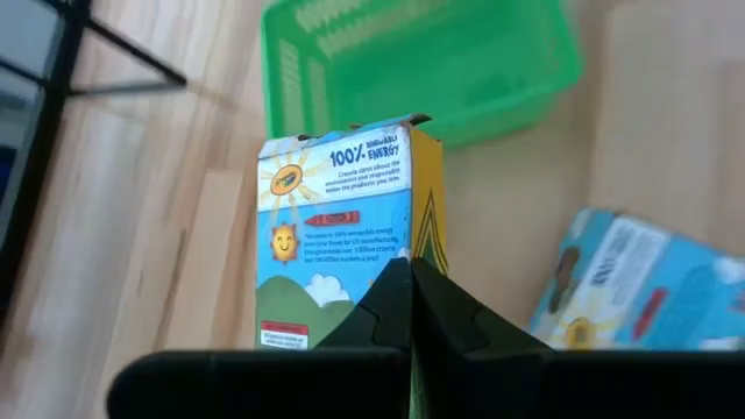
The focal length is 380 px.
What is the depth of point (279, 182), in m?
0.14
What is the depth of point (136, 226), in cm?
33.1
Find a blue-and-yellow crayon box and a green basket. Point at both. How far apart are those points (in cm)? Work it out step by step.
Blue-and-yellow crayon box: pixel (350, 204), depth ≈ 12.0 cm
Green basket: pixel (469, 62), depth ≈ 22.6 cm
Offset across the image ≈ 10.9 cm
Depth offset = 22.6 - 12.0 = 10.6 cm
Total distance = √(offset across the image² + depth offset²) = √(10.9² + 10.6²) = 15.2 cm
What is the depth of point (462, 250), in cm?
20.8
